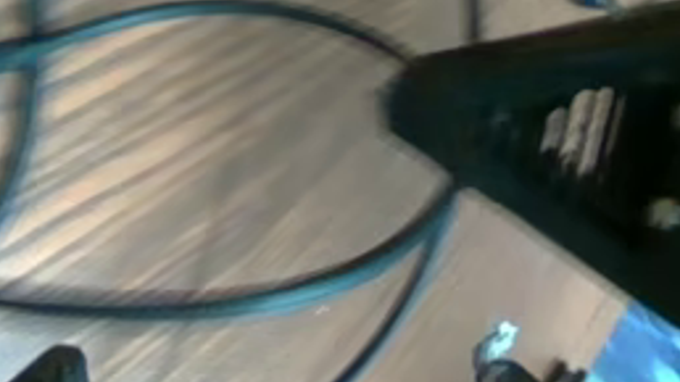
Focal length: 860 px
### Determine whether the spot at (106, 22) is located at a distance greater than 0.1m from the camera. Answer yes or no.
yes

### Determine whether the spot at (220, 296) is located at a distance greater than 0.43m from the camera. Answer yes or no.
no

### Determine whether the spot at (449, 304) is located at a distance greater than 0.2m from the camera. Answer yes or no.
yes

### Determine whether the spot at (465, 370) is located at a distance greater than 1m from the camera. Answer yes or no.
no

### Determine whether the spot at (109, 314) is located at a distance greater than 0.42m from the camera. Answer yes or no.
no

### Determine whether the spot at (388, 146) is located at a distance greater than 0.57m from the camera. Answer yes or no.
no

